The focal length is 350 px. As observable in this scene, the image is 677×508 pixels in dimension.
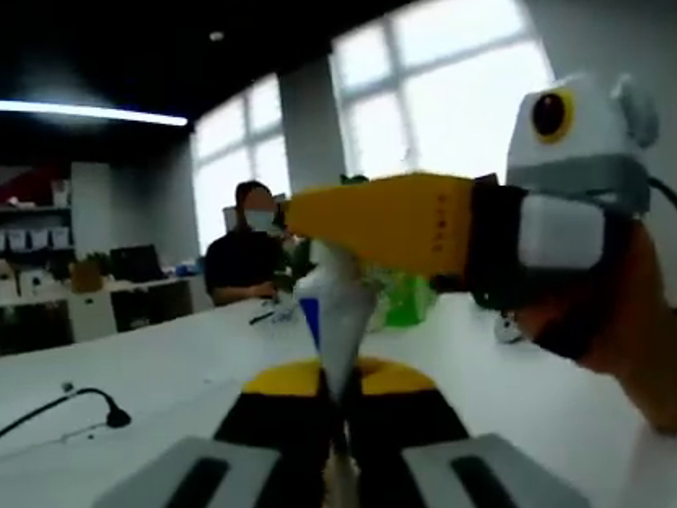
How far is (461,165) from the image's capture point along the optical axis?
223.8 cm

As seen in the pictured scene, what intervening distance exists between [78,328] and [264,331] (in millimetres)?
2210

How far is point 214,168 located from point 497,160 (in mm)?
3166

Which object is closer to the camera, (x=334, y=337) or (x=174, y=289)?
(x=334, y=337)

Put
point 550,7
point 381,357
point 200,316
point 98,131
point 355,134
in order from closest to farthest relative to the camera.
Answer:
1. point 381,357
2. point 200,316
3. point 550,7
4. point 355,134
5. point 98,131

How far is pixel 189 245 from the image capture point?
4.23 meters

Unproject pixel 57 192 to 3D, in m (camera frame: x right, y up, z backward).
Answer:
(-3.954, 0.685, -3.512)

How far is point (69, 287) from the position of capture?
7.163 ft

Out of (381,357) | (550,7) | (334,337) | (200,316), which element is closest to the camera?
(334,337)

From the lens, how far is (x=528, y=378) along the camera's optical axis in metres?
0.35

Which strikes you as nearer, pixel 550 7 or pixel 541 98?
pixel 541 98

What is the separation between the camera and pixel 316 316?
0.303 ft

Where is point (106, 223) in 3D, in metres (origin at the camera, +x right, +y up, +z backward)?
(-3.417, 0.325, -4.157)

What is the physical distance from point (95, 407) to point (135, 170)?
539.5 cm

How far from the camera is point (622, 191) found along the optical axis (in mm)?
105

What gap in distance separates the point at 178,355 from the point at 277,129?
2923mm

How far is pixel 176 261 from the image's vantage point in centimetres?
446.2

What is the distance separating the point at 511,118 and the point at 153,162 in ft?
16.10

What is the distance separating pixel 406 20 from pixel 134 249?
319.9 centimetres

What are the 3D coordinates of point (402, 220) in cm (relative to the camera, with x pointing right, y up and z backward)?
(1.6, 0.8, -8.1)

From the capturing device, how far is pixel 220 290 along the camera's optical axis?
1.45 meters

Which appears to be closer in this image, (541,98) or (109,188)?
(541,98)

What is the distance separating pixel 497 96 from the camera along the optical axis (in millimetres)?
1994
